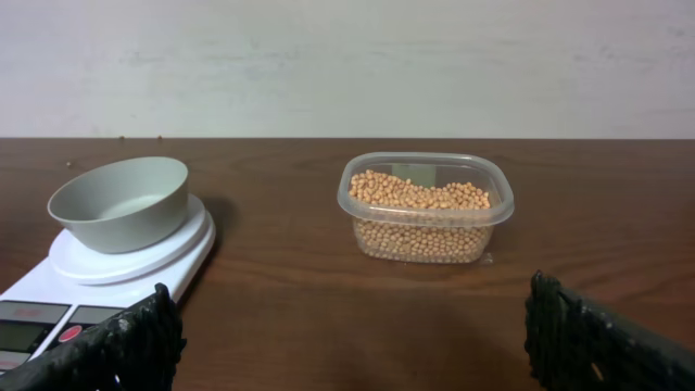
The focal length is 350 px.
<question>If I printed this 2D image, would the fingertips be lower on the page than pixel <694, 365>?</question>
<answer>No.</answer>
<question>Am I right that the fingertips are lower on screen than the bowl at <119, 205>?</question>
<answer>Yes.</answer>
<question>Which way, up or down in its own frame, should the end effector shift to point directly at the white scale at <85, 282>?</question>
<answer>It's down.</answer>
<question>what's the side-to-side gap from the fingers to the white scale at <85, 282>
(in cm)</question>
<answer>About 22.7 centimeters left.</answer>
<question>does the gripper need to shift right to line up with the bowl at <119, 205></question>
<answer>no</answer>
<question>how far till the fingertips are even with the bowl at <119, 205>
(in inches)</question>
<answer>That'd be 10.3 inches.</answer>
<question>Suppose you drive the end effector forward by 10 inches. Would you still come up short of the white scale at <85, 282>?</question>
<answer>no</answer>
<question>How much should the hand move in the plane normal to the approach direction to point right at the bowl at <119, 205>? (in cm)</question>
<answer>Go 24.3 centimeters left and 9.7 centimeters down.</answer>
